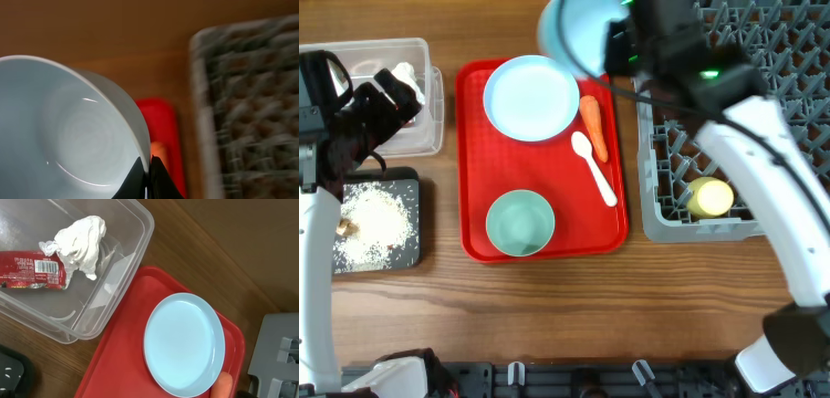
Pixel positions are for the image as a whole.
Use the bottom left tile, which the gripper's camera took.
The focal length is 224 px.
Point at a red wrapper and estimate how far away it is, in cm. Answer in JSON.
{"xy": [8, 267], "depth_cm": 27.6}
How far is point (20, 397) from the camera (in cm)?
29.3
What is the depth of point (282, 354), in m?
0.453
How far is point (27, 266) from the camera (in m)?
0.287
